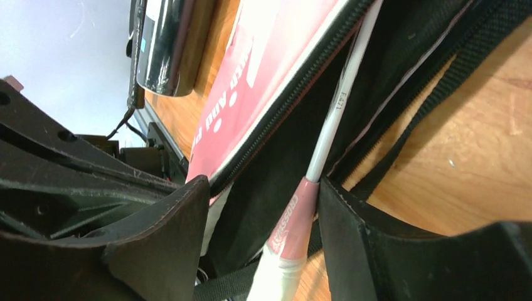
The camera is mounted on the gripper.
Distance from the end of the fingers to the strap at column 466, row 65, please. (in cm) Format: JSON
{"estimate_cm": 11.4}
Along the gripper's axis, how far is the black zip at column 329, row 45 ahead of the jaws in cm? Format: JSON
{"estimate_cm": 1.5}
Q: lateral offset of the black zip at column 329, row 45 from the end effector's fingertips. (in cm) Format: JSON Use signs: + is left.
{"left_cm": -3.1}
